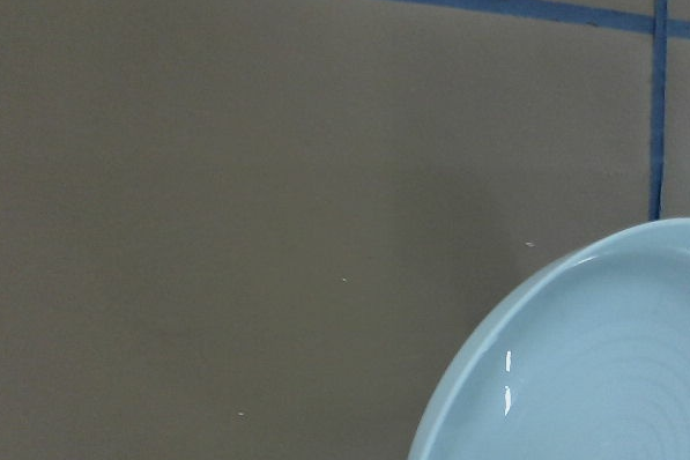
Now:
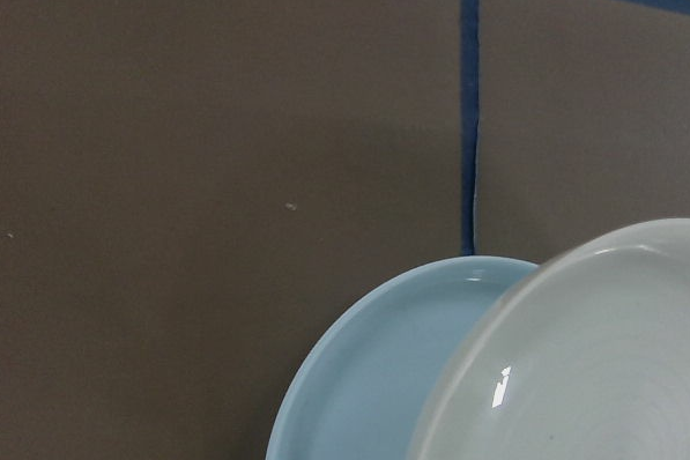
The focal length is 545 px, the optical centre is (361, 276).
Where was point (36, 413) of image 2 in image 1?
[362, 408]
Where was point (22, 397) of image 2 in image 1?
[353, 397]
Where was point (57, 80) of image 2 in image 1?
[371, 157]
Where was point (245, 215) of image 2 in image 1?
[496, 252]
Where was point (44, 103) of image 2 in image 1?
[363, 175]
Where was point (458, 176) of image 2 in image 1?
[644, 211]
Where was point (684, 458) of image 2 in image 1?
out of view
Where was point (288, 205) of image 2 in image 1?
[525, 242]
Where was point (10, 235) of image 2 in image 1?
[344, 277]
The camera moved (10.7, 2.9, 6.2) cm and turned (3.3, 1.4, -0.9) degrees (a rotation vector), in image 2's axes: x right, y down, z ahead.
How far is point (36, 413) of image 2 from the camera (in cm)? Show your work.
Match in image 1: (362, 408)
Lens distortion: small
With the camera's turn undone = (362, 408) rotated by (-3.3, -1.4, 0.9) degrees = (346, 442)
Shift in x = 346 − 36 = 310 px
Pixels from centre = 346 − 361 = -15 px
Depth = (focal length × move right − pixels from centre × move ahead) ÷ shift = (545 × 10.7 − (-15) × 6.2) ÷ 310 = (5831.5 − (-93)) ÷ 310 = 5924.5 ÷ 310 = 19.1 cm
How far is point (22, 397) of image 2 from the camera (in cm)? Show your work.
Match in image 1: (353, 397)
Lens distortion: small
With the camera's turn undone = (353, 397) rotated by (-3.3, -1.4, 0.9) degrees = (337, 430)
Shift in x = 337 − 22 = 315 px
Pixels from centre = 337 − 361 = -24 px
Depth = (focal length × move right − pixels from centre × move ahead) ÷ shift = (545 × 10.7 − (-24) × 6.2) ÷ 315 = (5831.5 − (-148.8)) ÷ 315 = 5980.3 ÷ 315 = 19.0 cm
